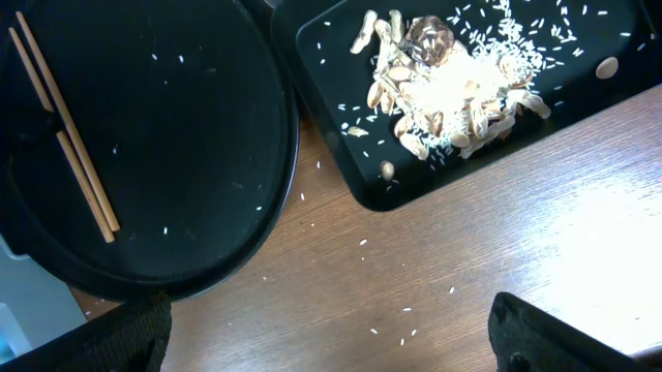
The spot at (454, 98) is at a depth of 279 millimeters.
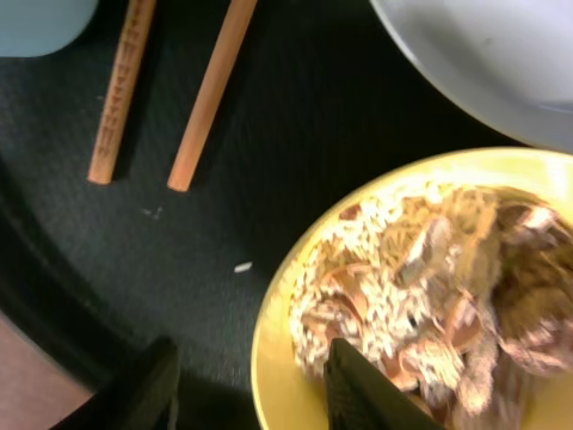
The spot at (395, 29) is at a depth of 115 millimeters.
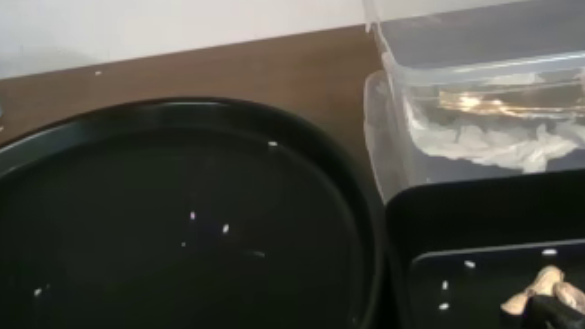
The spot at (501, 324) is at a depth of 293 millimeters.
